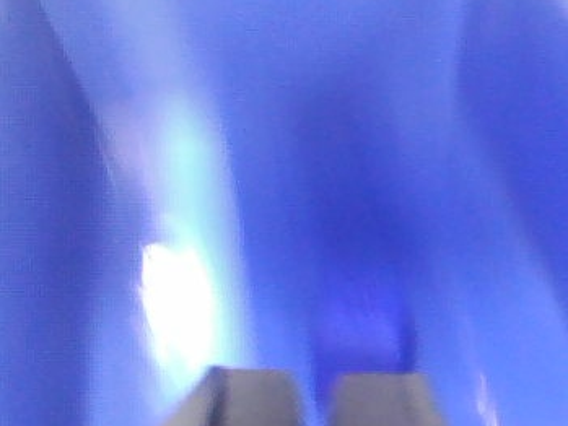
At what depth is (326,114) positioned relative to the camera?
651 millimetres

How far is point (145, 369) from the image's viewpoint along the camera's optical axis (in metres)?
0.48

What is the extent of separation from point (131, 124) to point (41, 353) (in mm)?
254

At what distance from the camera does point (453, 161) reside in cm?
60.0

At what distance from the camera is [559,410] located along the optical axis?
1.440 feet

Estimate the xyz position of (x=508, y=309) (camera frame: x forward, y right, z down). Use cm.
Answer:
(49.3, 13.9, 6.0)

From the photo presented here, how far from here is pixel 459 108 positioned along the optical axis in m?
0.64

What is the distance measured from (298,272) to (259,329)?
0.05 metres

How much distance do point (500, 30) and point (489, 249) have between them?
0.15 m

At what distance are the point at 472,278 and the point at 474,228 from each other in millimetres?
47

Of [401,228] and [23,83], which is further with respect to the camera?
[401,228]

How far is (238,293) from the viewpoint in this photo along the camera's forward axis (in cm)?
51.8

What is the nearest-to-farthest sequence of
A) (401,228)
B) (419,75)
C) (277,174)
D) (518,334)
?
(518,334), (401,228), (277,174), (419,75)

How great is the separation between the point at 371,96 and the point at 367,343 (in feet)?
0.99

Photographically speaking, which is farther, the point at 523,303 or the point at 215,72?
the point at 215,72

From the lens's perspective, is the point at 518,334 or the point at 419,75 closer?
the point at 518,334

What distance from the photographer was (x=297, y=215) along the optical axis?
1.868 ft

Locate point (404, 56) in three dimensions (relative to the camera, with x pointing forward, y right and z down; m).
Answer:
(0.630, 0.094, -0.123)

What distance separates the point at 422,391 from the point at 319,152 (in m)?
0.51

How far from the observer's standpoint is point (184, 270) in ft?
1.76

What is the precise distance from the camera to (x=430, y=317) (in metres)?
0.49

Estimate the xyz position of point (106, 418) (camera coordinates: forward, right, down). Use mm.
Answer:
(452, -100, 116)

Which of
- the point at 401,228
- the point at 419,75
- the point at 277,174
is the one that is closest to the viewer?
the point at 401,228
